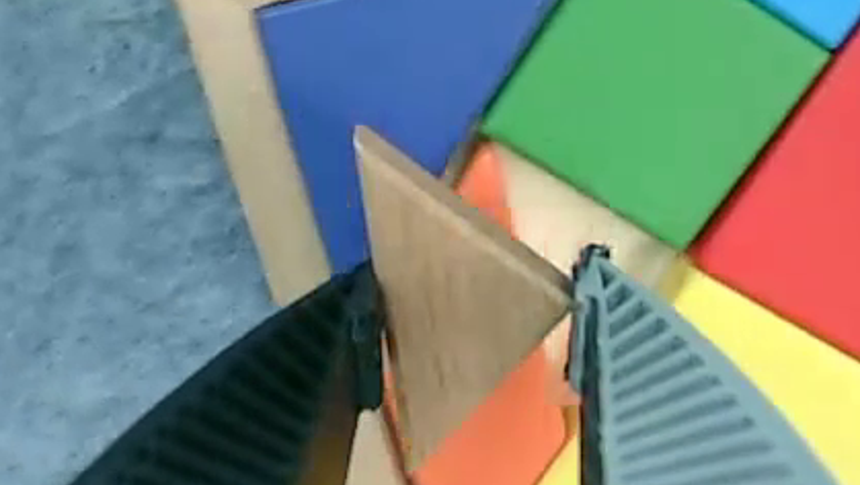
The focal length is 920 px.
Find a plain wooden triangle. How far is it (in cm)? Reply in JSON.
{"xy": [448, 305], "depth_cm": 12.1}
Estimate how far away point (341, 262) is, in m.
0.138
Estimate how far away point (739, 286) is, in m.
0.136
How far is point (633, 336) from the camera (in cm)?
10.7
